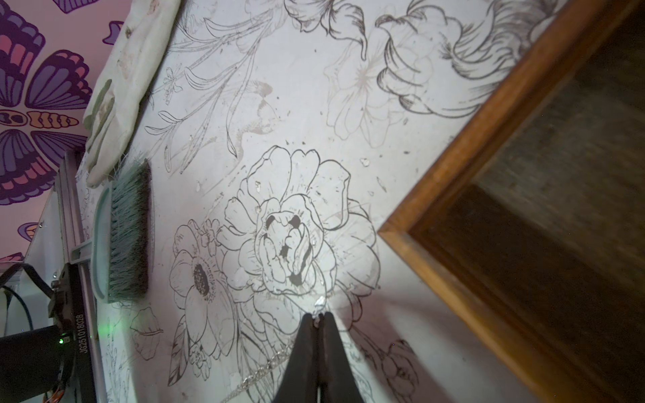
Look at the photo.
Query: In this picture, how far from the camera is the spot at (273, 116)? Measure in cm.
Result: 14.5
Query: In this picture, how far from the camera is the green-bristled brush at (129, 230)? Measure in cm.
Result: 21.6
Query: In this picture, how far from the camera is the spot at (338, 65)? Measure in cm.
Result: 12.4
